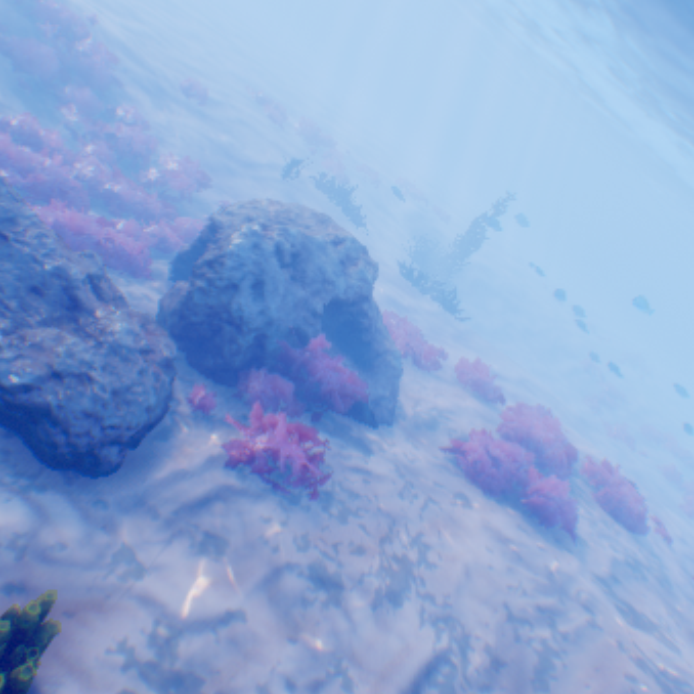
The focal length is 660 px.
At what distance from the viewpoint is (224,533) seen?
7.89 meters

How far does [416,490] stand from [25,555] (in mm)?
5443

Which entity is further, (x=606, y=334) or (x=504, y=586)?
(x=606, y=334)

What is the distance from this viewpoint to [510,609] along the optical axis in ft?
30.3

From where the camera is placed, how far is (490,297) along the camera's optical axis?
1442 inches

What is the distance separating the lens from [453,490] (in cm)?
1106

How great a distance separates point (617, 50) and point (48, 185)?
27.0 metres

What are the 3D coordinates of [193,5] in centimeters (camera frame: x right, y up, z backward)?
(-927, 2072, -3706)

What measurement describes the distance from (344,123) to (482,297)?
15.7m

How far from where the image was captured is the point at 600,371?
38.3 meters

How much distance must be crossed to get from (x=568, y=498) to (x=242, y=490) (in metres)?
6.51

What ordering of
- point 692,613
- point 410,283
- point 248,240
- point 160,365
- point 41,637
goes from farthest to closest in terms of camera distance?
1. point 410,283
2. point 692,613
3. point 248,240
4. point 160,365
5. point 41,637

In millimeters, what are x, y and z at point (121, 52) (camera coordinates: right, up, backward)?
(-7369, 9736, -20520)

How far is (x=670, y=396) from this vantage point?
162ft

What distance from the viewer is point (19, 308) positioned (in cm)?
785

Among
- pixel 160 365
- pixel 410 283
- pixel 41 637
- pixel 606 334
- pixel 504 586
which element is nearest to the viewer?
pixel 41 637

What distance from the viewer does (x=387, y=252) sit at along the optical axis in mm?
29073

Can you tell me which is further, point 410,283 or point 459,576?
point 410,283

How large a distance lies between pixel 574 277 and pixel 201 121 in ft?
186

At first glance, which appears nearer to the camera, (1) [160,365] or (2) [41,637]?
(2) [41,637]

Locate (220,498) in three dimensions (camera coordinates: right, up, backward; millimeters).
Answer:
(-1457, -1672, -8203)

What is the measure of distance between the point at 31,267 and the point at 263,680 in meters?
5.25

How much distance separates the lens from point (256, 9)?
59487mm
